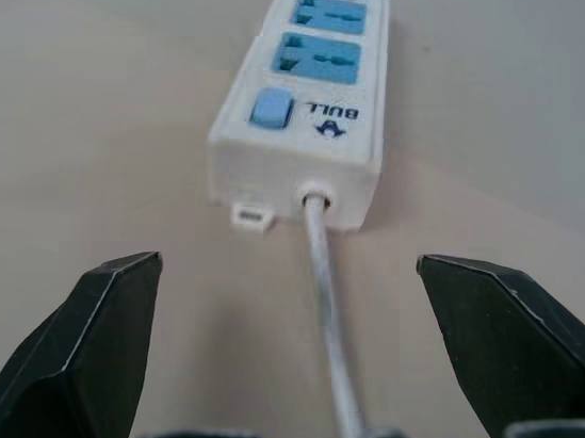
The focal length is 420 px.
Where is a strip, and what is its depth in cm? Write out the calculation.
Pixel: (311, 96)
Opposite edges: (228, 93), (385, 101)
Size in the image = √((385 − 228)² + (101 − 93)²) = 157 px
Actual size ≈ 6.5 cm
Depth = focal length × actual size / size in the image = 420 × 6.5 / 157 = 17.4 cm
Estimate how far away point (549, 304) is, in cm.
6.9
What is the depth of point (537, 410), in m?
0.066
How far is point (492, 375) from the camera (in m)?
0.076
